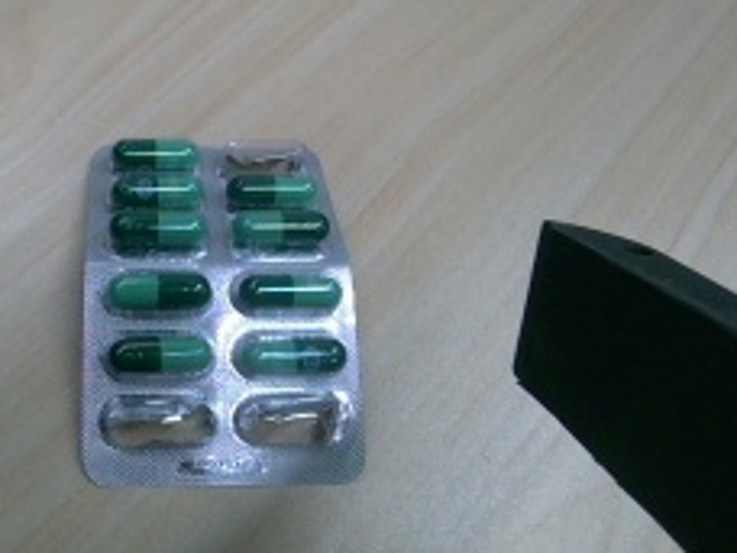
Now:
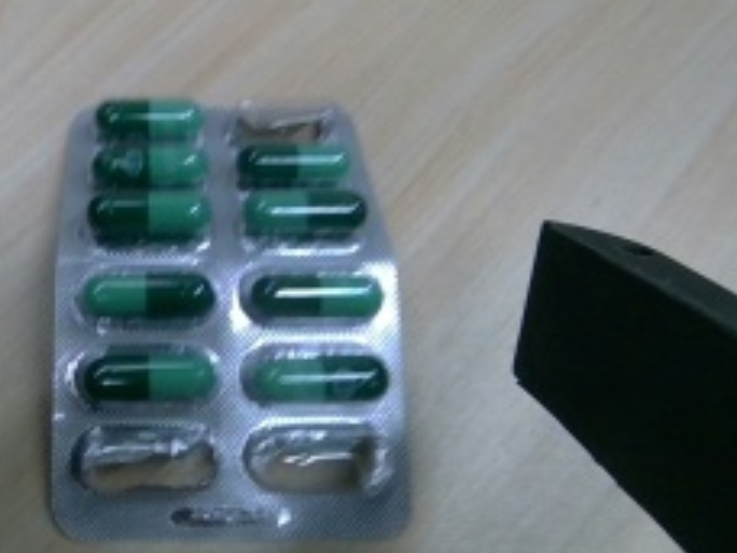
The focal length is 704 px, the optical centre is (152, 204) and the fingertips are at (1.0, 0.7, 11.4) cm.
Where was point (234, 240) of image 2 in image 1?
[225, 249]
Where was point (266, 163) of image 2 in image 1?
[249, 190]
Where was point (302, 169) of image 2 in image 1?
[278, 195]
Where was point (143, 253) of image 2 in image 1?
[154, 260]
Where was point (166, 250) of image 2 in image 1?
[172, 257]
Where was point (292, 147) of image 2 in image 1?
[270, 178]
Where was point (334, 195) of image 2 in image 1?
[304, 215]
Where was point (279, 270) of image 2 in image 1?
[261, 272]
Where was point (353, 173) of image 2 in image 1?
[319, 198]
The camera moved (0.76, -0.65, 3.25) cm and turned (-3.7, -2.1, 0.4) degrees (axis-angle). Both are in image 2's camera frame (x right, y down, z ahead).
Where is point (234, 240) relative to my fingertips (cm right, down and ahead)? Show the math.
In image 1: (225, 249)
Lens distortion: small
With the camera's turn undone = (225, 249) rotated by (3.7, 2.1, -0.4) degrees = (251, 203)
Parallax in y = 203 − 240 = -37 px
Pixels from centre = 203 − 204 = -1 px
Depth = (focal length × move down − pixels from centre × move ahead) ÷ parallax = (704 × (-0.65) − (-1) × 3.25) ÷ (-37) = (-457.6 − (-3.25)) ÷ (-37) = -454.35 ÷ (-37) = 12.3 cm
Right of the camera = (x − centre x) × depth ÷ focal length = (234 − 152) × 12.3 ÷ 704 = 1.4 cm
Down from the camera = (y − centre y) × depth ÷ focal length = (240 − 204) × 12.3 ÷ 704 = 0.6 cm
From the fingertips = (right, down, depth) − fingertips = (1.4, 0.6, 12.3) − (1.0, 0.7, 11.4) = (0.4, -0.1, 0.9) cm
Would the fingertips close on that exact spot? maybe
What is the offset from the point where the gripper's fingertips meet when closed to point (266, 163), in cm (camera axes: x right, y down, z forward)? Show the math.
In image 1: (249, 190)
Lens distortion: small, but the shift is too small to rely on once the turn is undone
Estimated depth ≈ 13.4 cm
Right of the camera = (x − centre x) × depth ÷ focal length = (266 − 152) × 13.4 ÷ 704 = 2.2 cm
Down from the camera = (y − centre y) × depth ÷ focal length = (163 − 204) × 13.4 ÷ 704 = -0.8 cm
From the fingertips = (right, down, depth) − fingertips = (2.2, -0.8, 13.4) − (1.0, 0.7, 11.4) = (1.2, -1.5, 2.0) cm
Would the fingertips close on that exact spot? no
